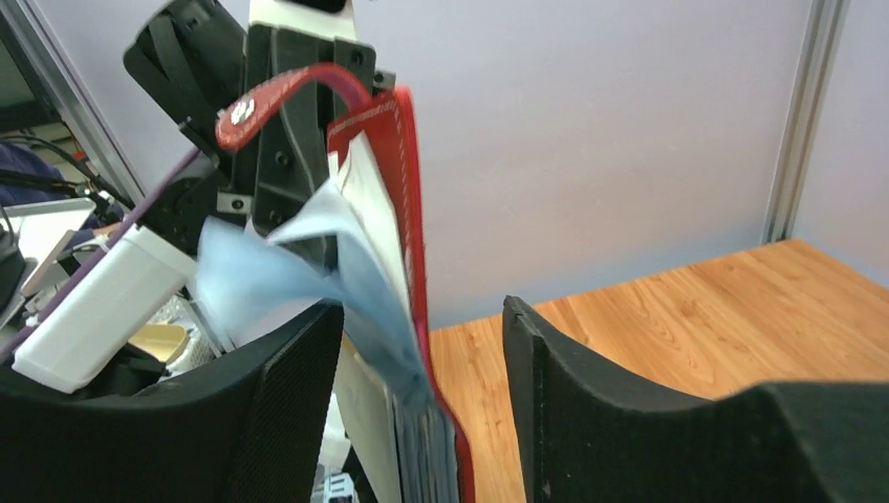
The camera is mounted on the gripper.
How far are the fingers' ends from the red cover at (406, 210)?
=> About 0.048m.
